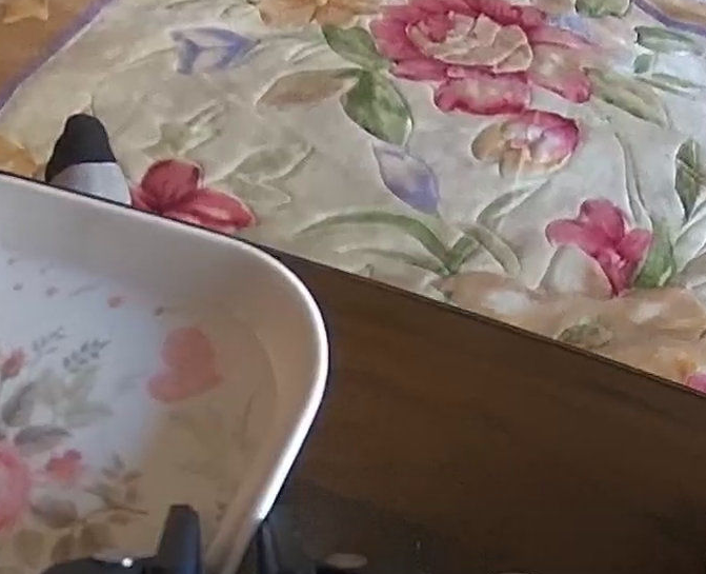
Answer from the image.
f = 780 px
Operator: The spot at pixel x=315, y=528 to the spot at pixel x=609, y=142, how far? Measure in metres.
Robot: 0.674 m
Operator: Give me the depth of the spot at pixel x=556, y=471. Measure in metres.
Robot: 0.213 m
Operator: How far is the spot at pixel x=582, y=42 from where the picture was taken? Measure in metres.
Robot: 0.900 m
Operator: Which is farther away in this picture, the spot at pixel x=315, y=528 or the spot at pixel x=609, y=142?
Robot: the spot at pixel x=609, y=142
Operator: What depth would a depth sensor at the camera report for the spot at pixel x=556, y=123? Measure in metres.
Robot: 0.780 m
Operator: Quick one: depth of the spot at pixel x=456, y=257? Measure in metres.
Robot: 0.653 m
Operator: How far does the spot at pixel x=185, y=356 lie from the point of view of this shot? Measure in metres.
Robot: 0.164 m
